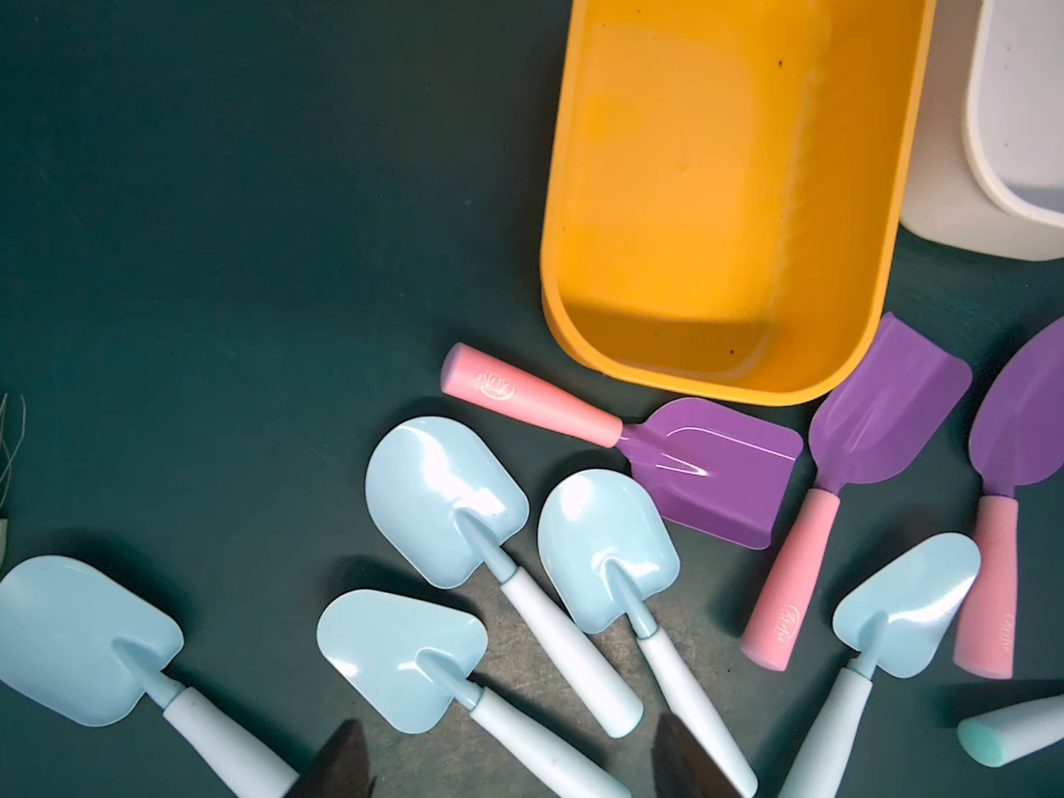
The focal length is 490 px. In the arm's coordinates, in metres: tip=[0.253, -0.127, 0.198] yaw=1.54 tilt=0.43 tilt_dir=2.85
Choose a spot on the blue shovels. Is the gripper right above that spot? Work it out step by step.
Blue shovels: at (444, 495)
Where the gripper would land: (476, 510)
Gap right in the image ≈ -0.016 m
Gap up in the image ≈ 0.009 m
Image right, in the arm's axes = (cos(yaw), sin(yaw)) = (cos(1.54), sin(1.54)) = (0.031, 1.000)
Image up, in the arm's axes = (-sin(yaw), cos(yaw)) = (-1.000, 0.031)
Move = gap right * image right + gap up * image up = -0.016 * (0.031, 1.000) + 0.009 * (-1.000, 0.031) = (-0.009, -0.016) m
Goal = tip + move = (0.253, -0.127) + (-0.009, -0.016) = (0.244, -0.143) m
Distance to move = sqrt((-0.009)^2 + (-0.016)^2) = 0.018 m
Lined up (within 0.02 m)? 0.018 < 0.02, so yes
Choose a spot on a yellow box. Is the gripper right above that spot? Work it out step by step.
Yellow box: at (726, 390)
Where the gripper would land: (476, 510)
Gap right in the image ≈ 0.114 m
Gap up in the image ≈ 0.060 m
Image right, in the arm's axes = (cos(yaw), sin(yaw)) = (cos(1.54), sin(1.54)) = (0.031, 1.000)
Image up, in the arm's axes = (-sin(yaw), cos(yaw)) = (-1.000, 0.031)
Move = gap right * image right + gap up * image up = 0.114 * (0.031, 1.000) + 0.060 * (-1.000, 0.031) = (-0.056, 0.116) m
Goal = tip + move = (0.253, -0.127) + (-0.056, 0.116) = (0.197, -0.011) m
Distance to move = sqrt((-0.056)^2 + 0.116^2) = 0.129 m
Lined up (within 0.02 m)? 0.129 >= 0.02, so no
